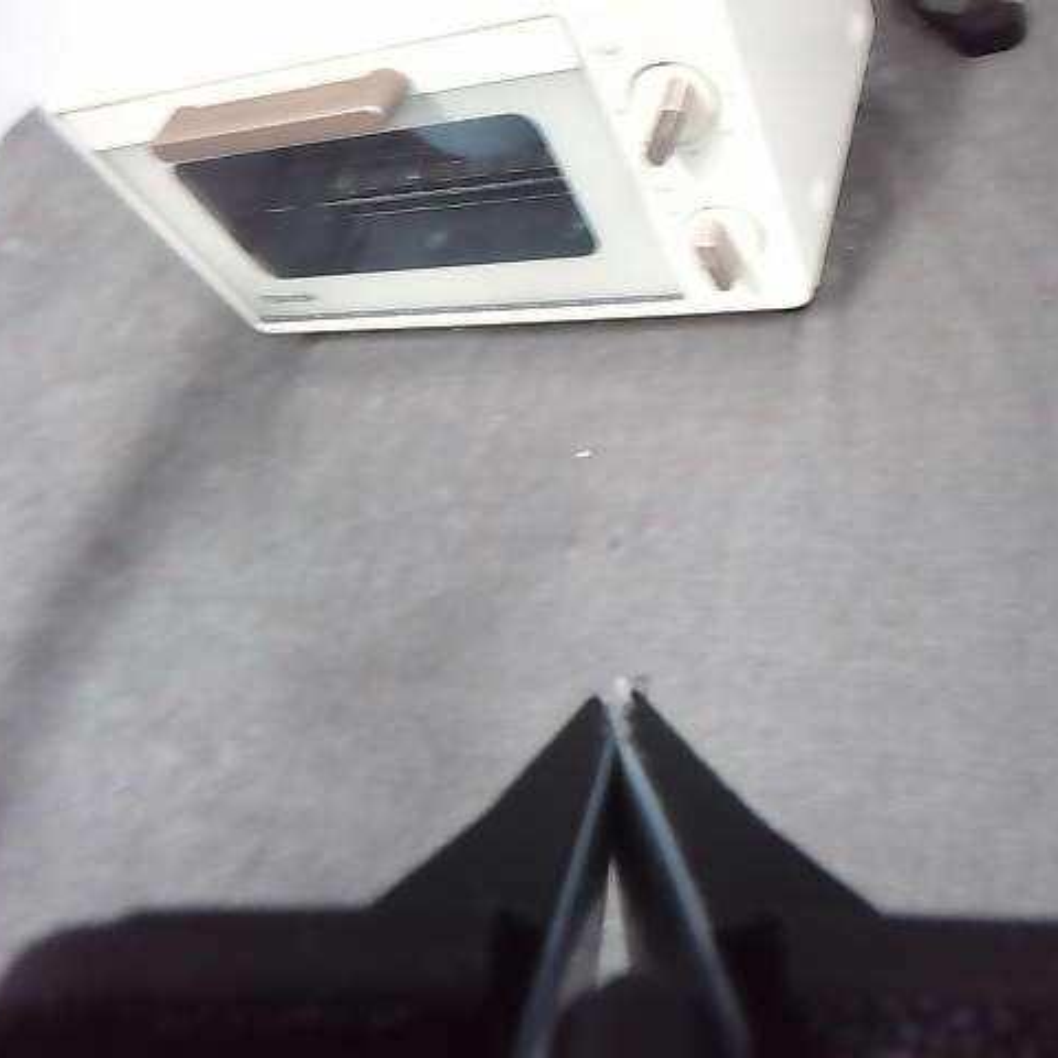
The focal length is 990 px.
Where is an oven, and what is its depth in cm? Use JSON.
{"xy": [759, 221], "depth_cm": 44.5}
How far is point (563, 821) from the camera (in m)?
0.09
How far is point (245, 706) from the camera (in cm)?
52.0
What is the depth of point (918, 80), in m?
0.57
